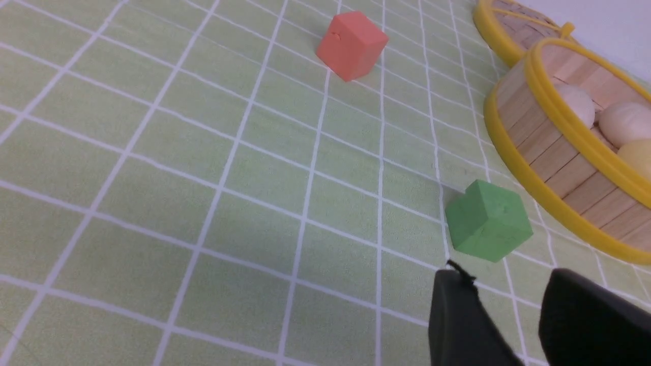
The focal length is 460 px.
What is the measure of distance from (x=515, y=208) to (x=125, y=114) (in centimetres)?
23.3

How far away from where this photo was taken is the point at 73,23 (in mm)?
265

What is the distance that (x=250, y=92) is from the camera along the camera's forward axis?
0.976 ft

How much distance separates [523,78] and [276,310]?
1.009 ft

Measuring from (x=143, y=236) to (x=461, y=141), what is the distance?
0.271 m

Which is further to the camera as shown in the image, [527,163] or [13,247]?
[527,163]

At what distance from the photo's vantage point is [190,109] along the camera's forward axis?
0.264 m

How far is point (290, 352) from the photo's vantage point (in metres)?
0.198

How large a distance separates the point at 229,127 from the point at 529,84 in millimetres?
258

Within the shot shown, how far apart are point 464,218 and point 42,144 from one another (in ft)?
0.768

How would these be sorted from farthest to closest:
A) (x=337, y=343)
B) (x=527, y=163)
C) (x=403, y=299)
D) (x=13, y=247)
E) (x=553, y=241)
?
(x=527, y=163)
(x=553, y=241)
(x=403, y=299)
(x=337, y=343)
(x=13, y=247)

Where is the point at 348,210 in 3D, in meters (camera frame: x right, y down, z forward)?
(0.012, 0.013, 0.270)

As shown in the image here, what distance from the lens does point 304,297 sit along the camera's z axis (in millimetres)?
219

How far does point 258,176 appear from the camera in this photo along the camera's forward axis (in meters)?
0.255

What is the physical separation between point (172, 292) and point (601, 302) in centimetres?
15.5

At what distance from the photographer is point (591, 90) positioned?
0.509m

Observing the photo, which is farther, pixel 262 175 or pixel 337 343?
pixel 262 175

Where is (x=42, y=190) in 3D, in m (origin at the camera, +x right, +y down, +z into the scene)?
(-0.120, 0.001, 0.194)

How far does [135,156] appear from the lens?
226 millimetres

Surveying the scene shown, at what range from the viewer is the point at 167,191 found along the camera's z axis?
221mm

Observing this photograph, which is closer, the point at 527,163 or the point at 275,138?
the point at 275,138

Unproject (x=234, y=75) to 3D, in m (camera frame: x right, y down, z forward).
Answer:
(-0.061, -0.074, 0.300)

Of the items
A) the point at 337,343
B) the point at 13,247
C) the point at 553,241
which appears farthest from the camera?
the point at 553,241
